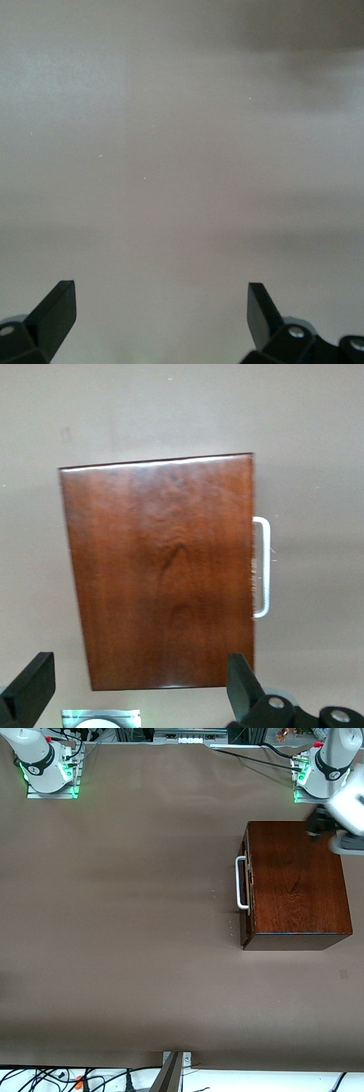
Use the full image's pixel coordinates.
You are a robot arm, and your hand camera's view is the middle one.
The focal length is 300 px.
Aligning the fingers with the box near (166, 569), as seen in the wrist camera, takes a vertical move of 11 millimetres up.
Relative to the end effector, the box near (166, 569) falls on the right.
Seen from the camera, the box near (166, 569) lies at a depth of 414 millimetres.
